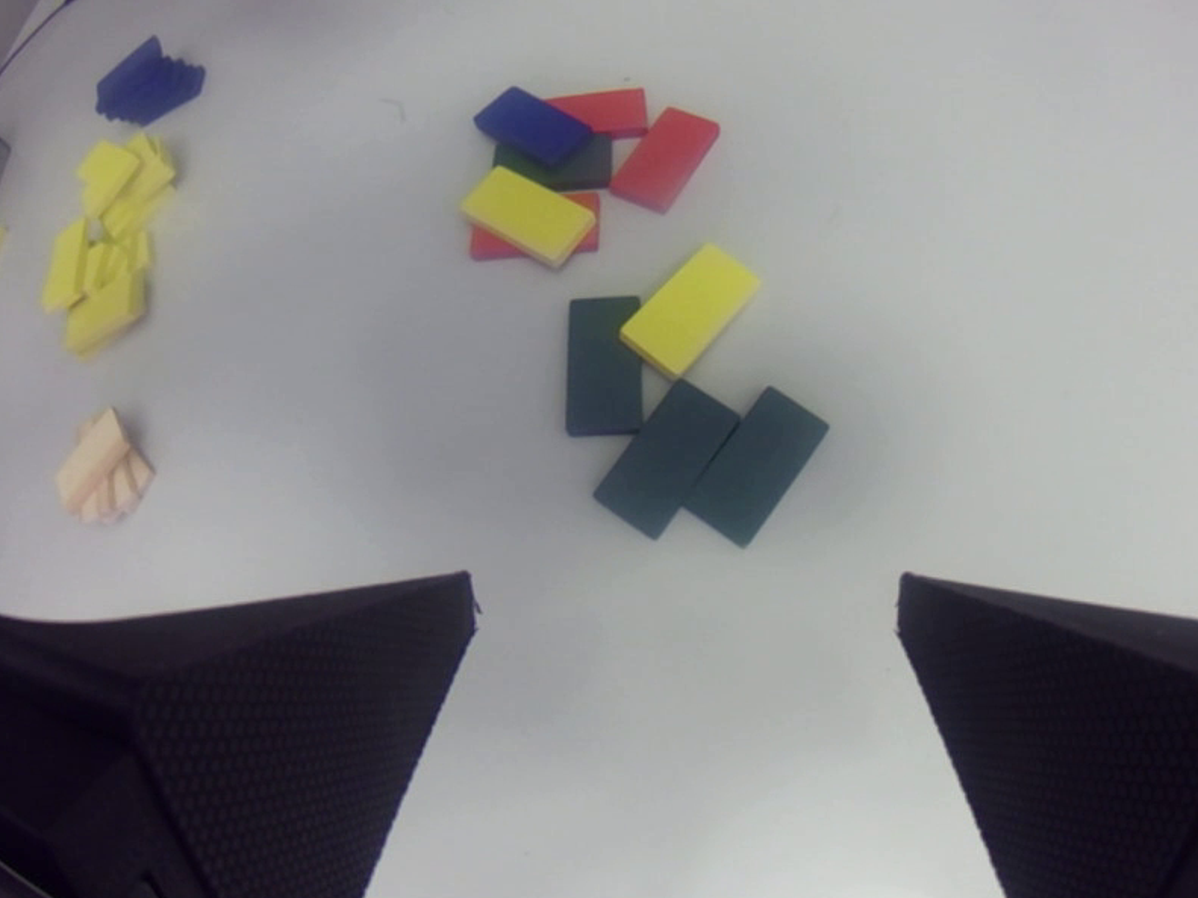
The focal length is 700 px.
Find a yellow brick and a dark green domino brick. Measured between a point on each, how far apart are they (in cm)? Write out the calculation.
Yellow brick: pixel (711, 286), depth ≈ 20.5 cm
Dark green domino brick: pixel (764, 453), depth ≈ 18.9 cm
Offset across the image ≈ 5.1 cm
Depth offset = 20.5 - 18.9 = 1.6 cm
Straight-line distance = sqrt(offset across the image^2 + depth offset^2) = sqrt(5.1^2 + 1.6^2) = 5.3 cm
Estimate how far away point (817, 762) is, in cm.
16.6
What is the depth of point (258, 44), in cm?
27.0
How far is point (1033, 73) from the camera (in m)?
0.25
